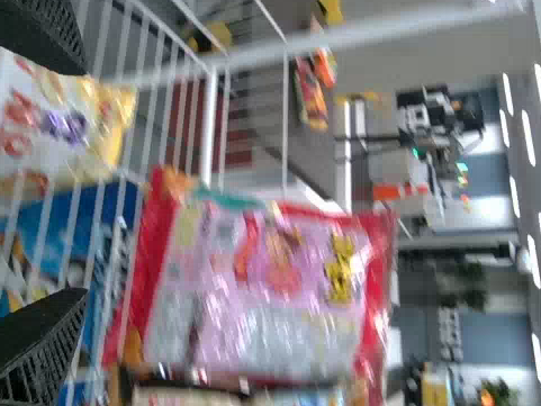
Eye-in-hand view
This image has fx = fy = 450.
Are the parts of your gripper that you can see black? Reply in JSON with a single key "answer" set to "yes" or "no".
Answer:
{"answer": "yes"}
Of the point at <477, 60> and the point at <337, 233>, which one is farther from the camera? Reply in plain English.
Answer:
My answer is the point at <477, 60>.
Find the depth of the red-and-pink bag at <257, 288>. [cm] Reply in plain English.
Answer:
It's 37.1 centimetres away.
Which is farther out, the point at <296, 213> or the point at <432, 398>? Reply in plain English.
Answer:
The more distant is the point at <432, 398>.
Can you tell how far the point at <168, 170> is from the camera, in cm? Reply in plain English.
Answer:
Maybe 38.8 centimetres.
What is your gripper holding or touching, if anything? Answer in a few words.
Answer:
Nothing, it appears empty
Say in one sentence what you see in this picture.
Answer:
A blurry, sideways view shows a white wire rack holding colorful packaged goods, including a large pink and red bag, with a bright indoor room and ceiling lights in the background.
